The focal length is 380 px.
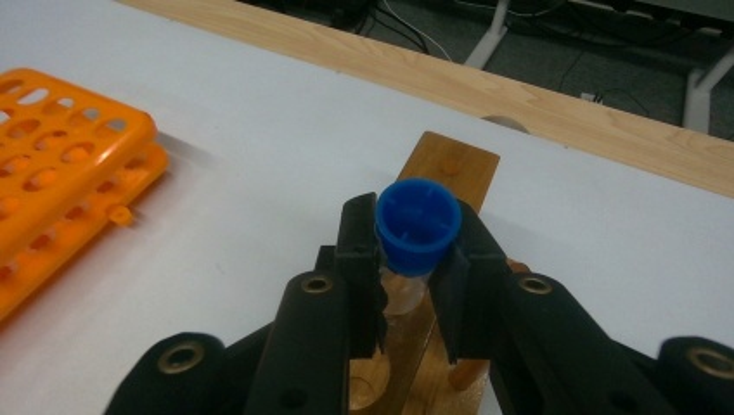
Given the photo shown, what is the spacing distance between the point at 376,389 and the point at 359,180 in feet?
0.609

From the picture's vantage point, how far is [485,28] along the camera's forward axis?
1.605 metres

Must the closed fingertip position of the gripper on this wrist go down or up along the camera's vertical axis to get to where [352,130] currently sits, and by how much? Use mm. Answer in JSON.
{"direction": "up", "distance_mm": 66}

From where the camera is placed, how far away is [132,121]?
0.224 meters

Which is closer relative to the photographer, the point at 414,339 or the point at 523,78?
the point at 414,339

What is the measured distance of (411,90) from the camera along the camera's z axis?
0.358 meters

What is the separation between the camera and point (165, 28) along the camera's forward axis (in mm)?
380

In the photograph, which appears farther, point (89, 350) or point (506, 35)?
point (506, 35)

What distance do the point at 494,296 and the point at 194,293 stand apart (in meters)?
0.186

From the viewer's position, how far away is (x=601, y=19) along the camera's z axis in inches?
65.35

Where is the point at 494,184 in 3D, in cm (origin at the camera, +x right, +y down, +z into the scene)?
(9.0, -1.6, 26.3)

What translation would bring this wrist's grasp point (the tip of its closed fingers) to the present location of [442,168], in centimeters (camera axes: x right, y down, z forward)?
(2.3, -2.2, 4.3)

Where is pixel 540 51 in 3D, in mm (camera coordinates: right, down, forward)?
(706, -631, 1512)

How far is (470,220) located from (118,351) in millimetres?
196

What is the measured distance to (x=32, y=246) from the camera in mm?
199

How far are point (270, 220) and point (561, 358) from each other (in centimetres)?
20.9

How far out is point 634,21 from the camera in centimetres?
165.5

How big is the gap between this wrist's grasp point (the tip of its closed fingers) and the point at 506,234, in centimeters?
15.0

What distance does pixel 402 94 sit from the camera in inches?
12.65

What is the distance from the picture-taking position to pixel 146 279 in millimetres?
215

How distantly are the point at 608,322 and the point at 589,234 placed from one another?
59 millimetres

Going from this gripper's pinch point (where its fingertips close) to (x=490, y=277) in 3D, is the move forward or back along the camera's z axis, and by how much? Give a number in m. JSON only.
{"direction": "back", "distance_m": 0.038}

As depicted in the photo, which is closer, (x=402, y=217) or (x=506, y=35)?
(x=402, y=217)

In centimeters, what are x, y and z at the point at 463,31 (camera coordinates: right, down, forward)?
(41.0, -74.2, 158.6)

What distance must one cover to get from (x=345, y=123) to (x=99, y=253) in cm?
18.7

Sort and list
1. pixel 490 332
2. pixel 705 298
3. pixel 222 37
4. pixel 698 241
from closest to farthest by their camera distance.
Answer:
pixel 490 332 → pixel 705 298 → pixel 698 241 → pixel 222 37

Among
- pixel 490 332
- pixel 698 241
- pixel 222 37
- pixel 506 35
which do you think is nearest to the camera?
pixel 490 332
